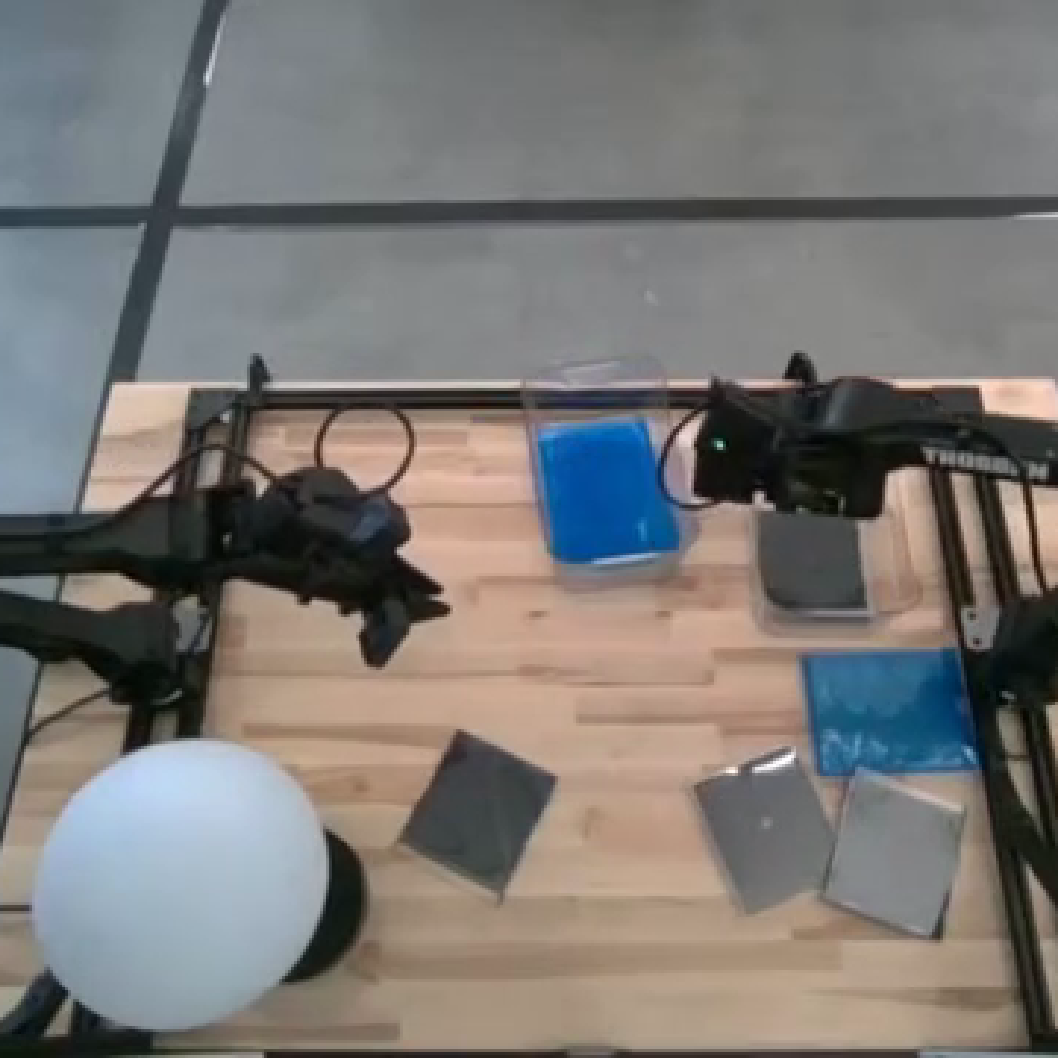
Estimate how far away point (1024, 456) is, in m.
0.681
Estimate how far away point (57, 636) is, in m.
0.838
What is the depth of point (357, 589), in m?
0.837
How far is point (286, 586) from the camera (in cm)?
80.9
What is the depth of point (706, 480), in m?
0.915
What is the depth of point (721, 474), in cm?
91.5
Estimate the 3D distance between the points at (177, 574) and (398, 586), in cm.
19.2
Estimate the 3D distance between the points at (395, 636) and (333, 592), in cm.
7.7
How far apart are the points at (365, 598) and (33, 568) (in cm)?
26.3
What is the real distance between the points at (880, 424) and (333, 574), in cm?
47.3
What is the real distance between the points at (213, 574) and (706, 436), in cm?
42.8
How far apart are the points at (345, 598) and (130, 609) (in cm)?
22.8
